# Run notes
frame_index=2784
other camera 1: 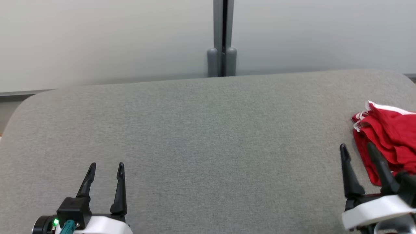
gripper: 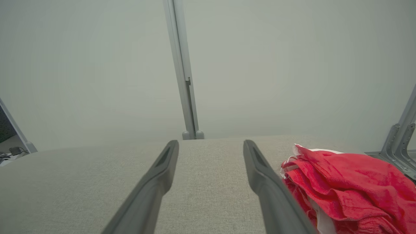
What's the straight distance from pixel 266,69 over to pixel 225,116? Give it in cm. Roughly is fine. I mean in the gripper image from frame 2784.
27
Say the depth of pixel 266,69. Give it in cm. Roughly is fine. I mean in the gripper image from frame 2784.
67
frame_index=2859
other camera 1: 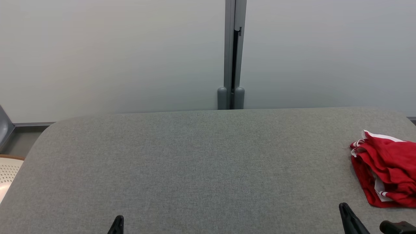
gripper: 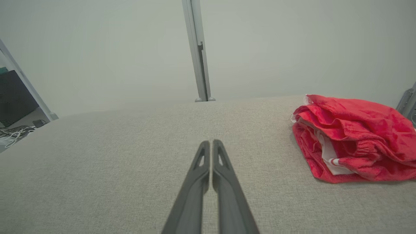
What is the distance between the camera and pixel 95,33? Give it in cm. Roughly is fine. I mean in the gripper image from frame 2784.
65
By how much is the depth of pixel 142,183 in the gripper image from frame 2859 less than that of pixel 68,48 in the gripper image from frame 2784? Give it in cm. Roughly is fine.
41
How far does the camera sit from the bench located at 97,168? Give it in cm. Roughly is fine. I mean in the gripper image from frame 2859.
31
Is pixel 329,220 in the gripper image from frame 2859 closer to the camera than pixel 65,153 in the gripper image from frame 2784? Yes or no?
Yes
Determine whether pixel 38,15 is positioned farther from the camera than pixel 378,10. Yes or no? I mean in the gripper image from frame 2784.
Yes
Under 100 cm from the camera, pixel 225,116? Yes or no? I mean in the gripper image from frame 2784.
Yes
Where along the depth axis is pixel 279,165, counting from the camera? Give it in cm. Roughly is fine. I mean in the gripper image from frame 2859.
26
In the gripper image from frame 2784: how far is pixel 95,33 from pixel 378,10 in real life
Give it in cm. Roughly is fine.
110
